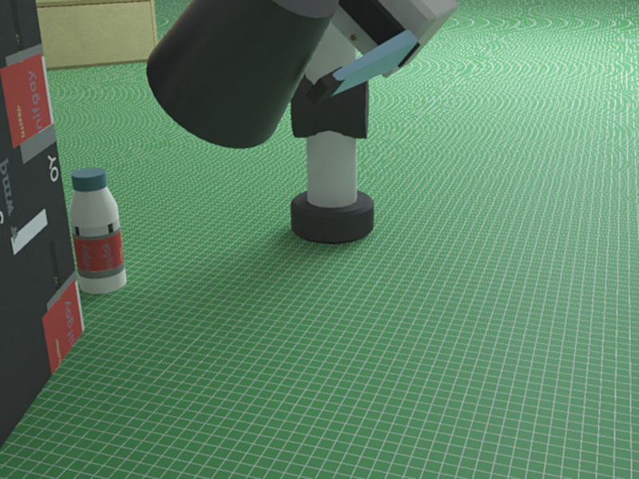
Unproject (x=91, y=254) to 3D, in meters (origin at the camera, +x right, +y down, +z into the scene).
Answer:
(-0.203, 0.013, 0.699)

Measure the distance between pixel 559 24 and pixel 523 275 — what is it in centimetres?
188.1

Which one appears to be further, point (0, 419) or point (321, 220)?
point (321, 220)

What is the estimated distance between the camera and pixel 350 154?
0.80 m

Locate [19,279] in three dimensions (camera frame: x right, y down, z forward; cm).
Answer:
(-20.3, 2.7, 52.9)

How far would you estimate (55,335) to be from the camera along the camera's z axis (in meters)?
0.59

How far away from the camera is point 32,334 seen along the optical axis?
550 mm

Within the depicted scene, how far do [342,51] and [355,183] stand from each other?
0.14 m

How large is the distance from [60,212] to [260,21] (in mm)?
300

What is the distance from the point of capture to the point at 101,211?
689 millimetres

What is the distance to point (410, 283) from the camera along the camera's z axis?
72.3 cm

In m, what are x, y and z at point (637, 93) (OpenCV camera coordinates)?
(0.596, -0.275, 1.469)

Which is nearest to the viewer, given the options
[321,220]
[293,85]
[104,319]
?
[293,85]

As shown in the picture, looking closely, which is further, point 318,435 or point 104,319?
point 104,319

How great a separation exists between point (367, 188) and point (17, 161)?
523mm

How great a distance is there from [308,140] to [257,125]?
0.39 meters

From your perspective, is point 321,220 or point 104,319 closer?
point 104,319

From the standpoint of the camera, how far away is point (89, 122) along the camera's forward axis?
132.4 cm

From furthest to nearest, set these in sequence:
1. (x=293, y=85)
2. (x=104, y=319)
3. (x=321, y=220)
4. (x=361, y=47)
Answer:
(x=321, y=220) → (x=104, y=319) → (x=361, y=47) → (x=293, y=85)

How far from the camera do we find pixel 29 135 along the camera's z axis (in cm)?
54.3

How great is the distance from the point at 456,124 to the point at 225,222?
0.54 meters

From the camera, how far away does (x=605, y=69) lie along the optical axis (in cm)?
169.1

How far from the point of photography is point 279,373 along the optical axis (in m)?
0.58
